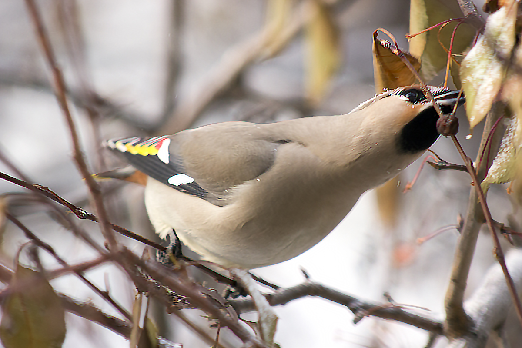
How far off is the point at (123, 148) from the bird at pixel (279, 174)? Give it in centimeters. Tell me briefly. The distance is about 10.8 centimeters.
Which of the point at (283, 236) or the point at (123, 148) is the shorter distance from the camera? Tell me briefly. The closer one is the point at (283, 236).
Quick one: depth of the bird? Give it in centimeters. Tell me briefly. Its depth is about 37.5 centimeters.
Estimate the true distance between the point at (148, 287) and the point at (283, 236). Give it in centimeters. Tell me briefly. That's roughly 10.9 centimeters.
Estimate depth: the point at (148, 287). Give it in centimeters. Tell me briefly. Somewhere near 27.4 centimeters.
